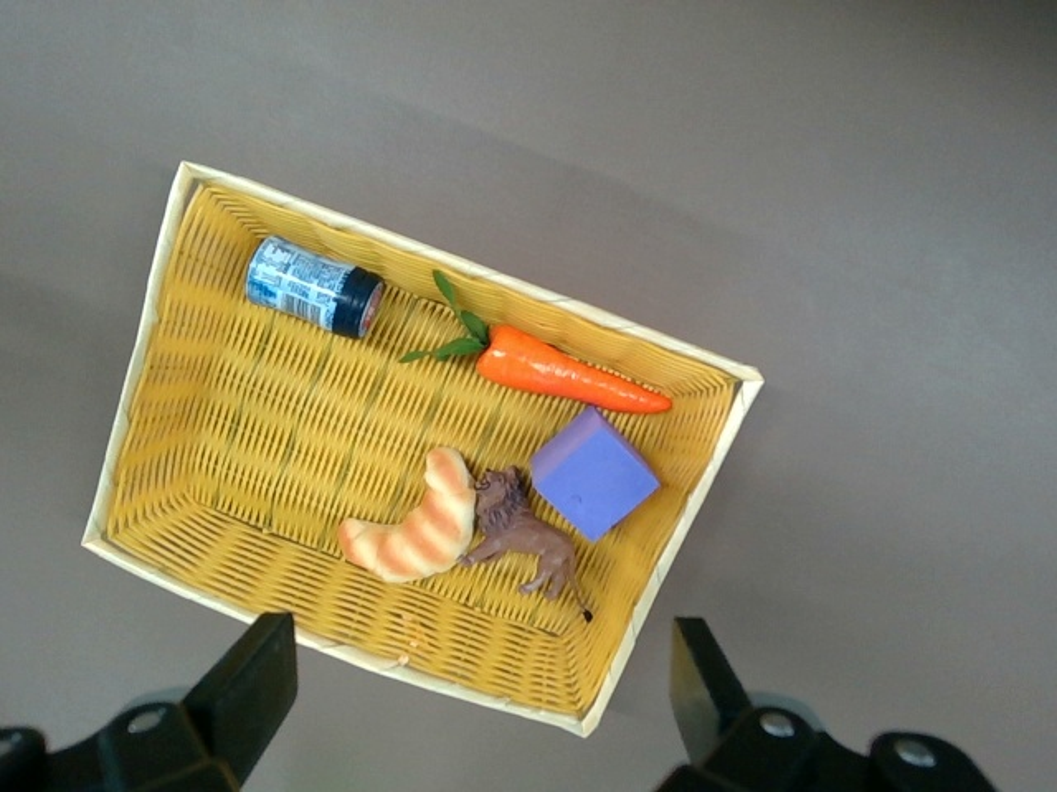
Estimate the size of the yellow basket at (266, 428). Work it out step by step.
True size ≈ 38.5 cm
Edge pixels: (132, 358), (672, 560)
Size in pixels = sqrt((672 - 132)^2 + (560 - 358)^2) = 577 px
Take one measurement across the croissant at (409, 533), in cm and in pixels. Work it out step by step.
True size ≈ 10.4 cm
Edge pixels: (366, 568), (473, 483)
Size in pixels = sqrt((473 - 366)^2 + (568 - 483)^2) = 137 px
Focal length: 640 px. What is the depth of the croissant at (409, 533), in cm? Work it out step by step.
Depth = focal length * true size / size in pixels = 640 * 10.4 / 137 = 48.6 cm
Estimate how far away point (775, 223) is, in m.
0.458
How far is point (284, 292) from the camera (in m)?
0.419
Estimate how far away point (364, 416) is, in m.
0.485
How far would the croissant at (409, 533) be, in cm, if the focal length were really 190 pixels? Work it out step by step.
Depth = focal length * true size / size in pixels = 190 * 10.4 / 137 = 14.4 cm
